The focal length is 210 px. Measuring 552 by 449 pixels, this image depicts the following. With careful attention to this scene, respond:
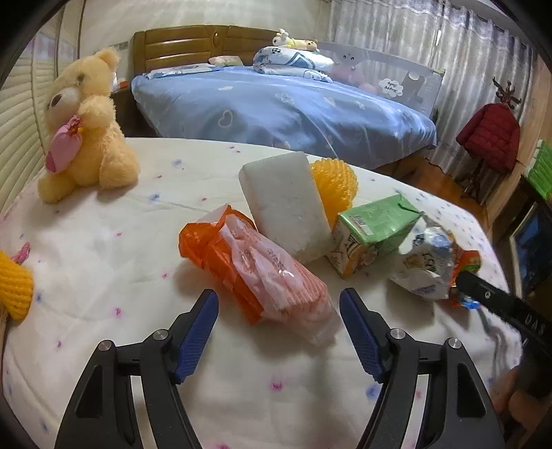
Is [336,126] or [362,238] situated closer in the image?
[362,238]

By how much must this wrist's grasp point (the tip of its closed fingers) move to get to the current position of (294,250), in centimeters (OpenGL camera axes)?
(1.0, 2.5, -1.6)

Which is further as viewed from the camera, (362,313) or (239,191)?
(239,191)

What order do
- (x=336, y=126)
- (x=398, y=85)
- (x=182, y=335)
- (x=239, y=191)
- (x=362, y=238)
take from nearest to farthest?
(x=182, y=335), (x=362, y=238), (x=239, y=191), (x=336, y=126), (x=398, y=85)

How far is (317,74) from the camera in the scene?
1292 mm

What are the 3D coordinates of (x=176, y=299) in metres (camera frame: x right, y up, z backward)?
(-0.073, -0.044, -0.134)

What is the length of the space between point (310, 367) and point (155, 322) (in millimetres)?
107

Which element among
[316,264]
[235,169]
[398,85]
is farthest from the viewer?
[398,85]

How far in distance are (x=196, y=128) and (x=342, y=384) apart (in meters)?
0.47

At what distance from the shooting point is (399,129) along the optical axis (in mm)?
713

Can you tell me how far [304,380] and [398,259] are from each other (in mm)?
114

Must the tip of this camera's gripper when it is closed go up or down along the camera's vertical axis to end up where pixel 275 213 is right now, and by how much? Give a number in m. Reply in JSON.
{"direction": "up", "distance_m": 0.050}

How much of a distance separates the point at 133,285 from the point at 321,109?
0.50 meters

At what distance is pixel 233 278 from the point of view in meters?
0.12

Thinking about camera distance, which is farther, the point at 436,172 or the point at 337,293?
the point at 436,172

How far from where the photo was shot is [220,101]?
362 millimetres

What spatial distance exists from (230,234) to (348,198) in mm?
98

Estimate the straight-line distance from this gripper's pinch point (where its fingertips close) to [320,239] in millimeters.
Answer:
50

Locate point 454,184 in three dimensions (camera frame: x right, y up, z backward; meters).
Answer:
(1.877, 0.559, -1.663)

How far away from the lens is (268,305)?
112 millimetres

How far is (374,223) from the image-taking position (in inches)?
5.95

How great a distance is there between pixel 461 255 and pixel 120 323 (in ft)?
0.96

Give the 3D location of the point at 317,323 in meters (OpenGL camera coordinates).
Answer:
(0.022, -0.050, -0.115)

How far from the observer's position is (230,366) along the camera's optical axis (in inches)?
4.34

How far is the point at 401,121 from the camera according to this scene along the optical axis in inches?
29.30

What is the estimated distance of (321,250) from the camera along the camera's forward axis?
157mm

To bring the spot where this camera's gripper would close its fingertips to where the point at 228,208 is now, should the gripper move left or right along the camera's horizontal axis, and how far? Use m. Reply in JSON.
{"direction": "left", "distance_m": 0.036}
